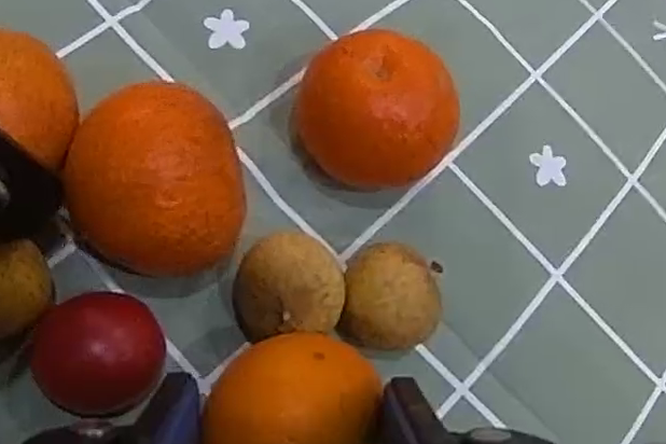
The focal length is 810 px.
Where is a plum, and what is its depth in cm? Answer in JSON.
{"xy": [98, 351], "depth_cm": 16.4}
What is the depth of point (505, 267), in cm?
22.2
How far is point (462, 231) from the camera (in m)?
0.223
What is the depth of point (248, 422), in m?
0.140
